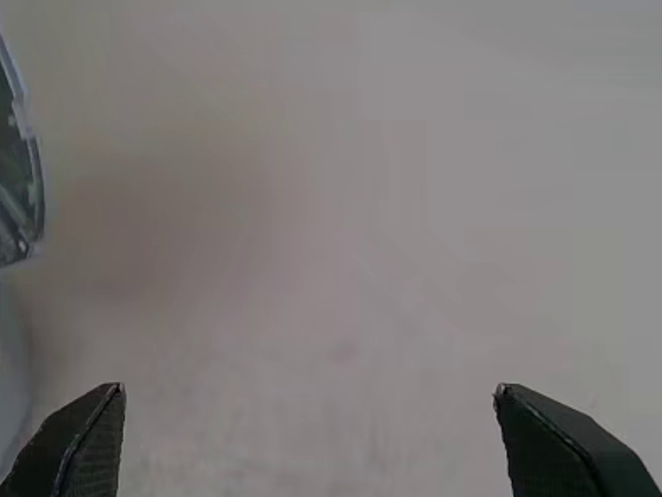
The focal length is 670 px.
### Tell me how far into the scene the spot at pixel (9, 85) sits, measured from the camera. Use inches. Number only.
5.3

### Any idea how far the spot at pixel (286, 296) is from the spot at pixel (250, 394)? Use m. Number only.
0.034

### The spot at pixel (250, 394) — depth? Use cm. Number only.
17.4

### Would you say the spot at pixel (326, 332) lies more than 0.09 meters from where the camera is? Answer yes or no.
yes

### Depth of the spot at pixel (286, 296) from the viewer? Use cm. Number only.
19.7

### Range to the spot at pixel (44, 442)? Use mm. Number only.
79

